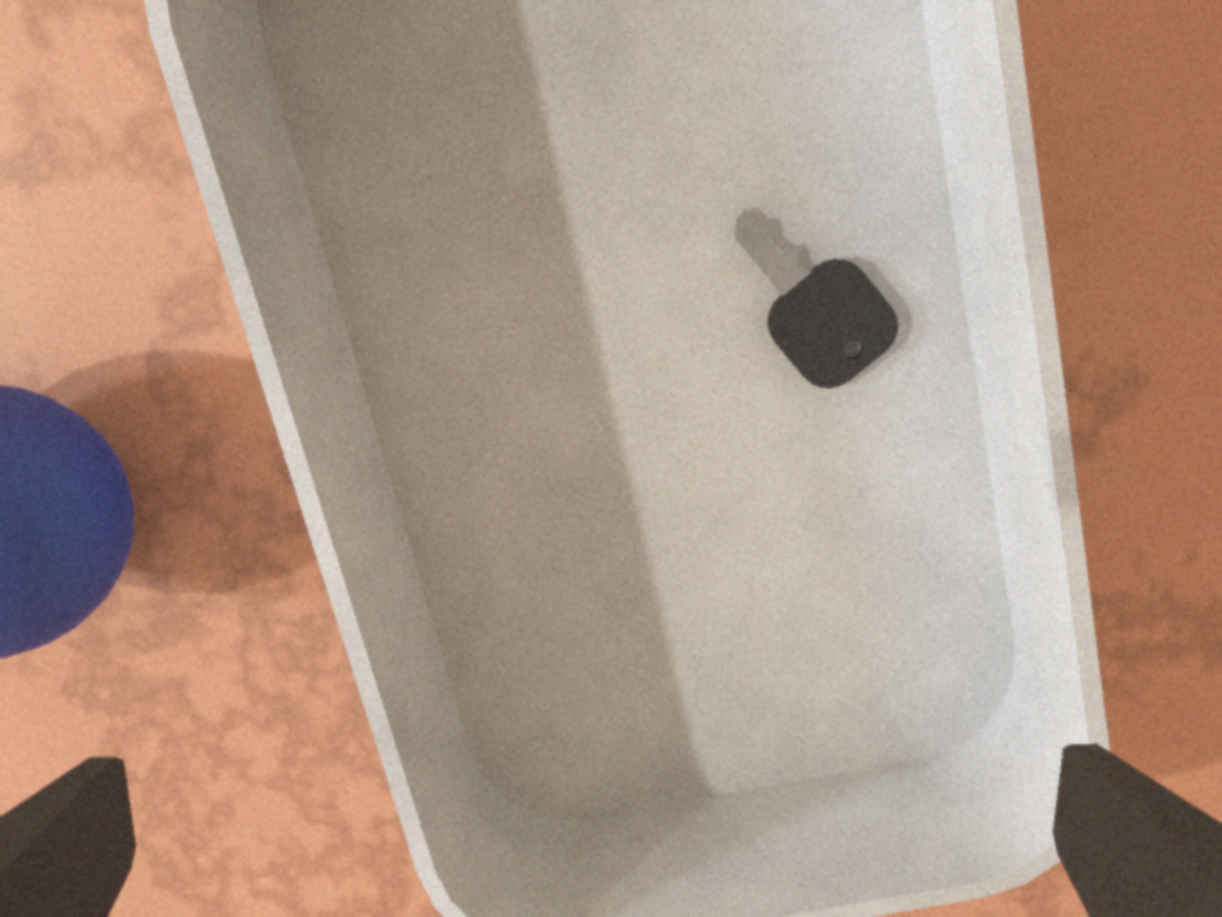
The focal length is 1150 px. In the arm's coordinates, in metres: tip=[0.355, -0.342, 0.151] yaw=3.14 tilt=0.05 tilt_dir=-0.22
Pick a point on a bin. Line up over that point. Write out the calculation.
Bin: at (637, 449)
Spot straight below the gripper: (624, 433)
Error right in the picture ≈ 0.003 m
Error up in the picture ≈ -0.003 m
Picture right, in the arm's axes = (cos(yaw), sin(yaw)) = (cos(3.14), sin(3.14)) = (-1.000, 0.002)
Picture up, in the arm's axes = (-sin(yaw), cos(yaw)) = (-0.002, -1.000)
Move = error right × picture right + error up × picture up = 0.003 × (-1.000, 0.002) + (-0.003) × (-0.002, -1.000) = (-0.003, 0.003) m
Goal = tip + move = (0.355, -0.342) + (-0.003, 0.003) = (0.352, -0.339) m
Distance to move = √((-0.003)² + 0.003²) = 0.004 m
Lined up to begin with (within 0.02 m)? 0.004 < 0.02, so yes
